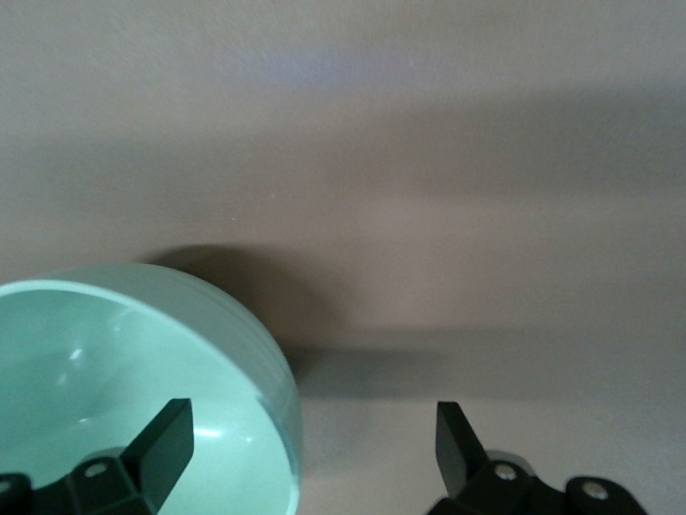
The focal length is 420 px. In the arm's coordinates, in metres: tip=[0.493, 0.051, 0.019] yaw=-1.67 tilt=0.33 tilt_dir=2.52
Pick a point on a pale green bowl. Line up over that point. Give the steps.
Pale green bowl: at (105, 342)
Going straight down, the gripper lands at: (318, 410)
Error right in the picture ~ -0.100 m
Error up in the picture ~ 0.014 m
Picture right, in the arm's axes = (cos(yaw), sin(yaw)) = (cos(-1.67), sin(-1.67)) = (-0.099, -0.995)
Picture up, in the arm's axes = (-sin(yaw), cos(yaw)) = (0.995, -0.099)
Move = error right * picture right + error up * picture up = -0.100 * (-0.099, -0.995) + 0.014 * (0.995, -0.099) = (0.024, 0.098) m
Goal = tip + move = (0.493, 0.051) + (0.024, 0.098) = (0.517, 0.149) m
Distance to move = sqrt(0.024**2 + 0.098**2) = 0.101 m
Already lined up (within 0.02 m)? 0.101 >= 0.02, so no
